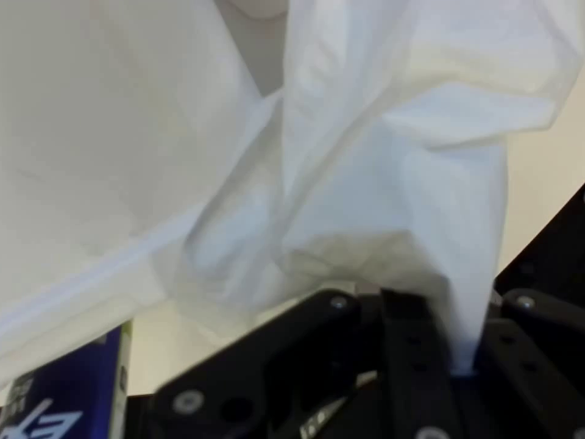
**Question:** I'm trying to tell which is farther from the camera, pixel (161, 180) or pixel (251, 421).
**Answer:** Pixel (161, 180).

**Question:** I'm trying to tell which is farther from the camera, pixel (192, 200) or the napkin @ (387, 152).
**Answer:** Pixel (192, 200).

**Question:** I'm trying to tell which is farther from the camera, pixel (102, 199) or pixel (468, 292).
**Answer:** Pixel (102, 199).

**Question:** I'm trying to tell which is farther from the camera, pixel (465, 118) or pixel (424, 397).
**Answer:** Pixel (465, 118).

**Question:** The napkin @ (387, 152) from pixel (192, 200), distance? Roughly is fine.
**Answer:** 7 inches.

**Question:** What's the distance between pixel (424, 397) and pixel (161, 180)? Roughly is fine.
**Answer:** 9 inches.

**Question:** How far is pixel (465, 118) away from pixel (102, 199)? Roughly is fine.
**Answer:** 8 inches.

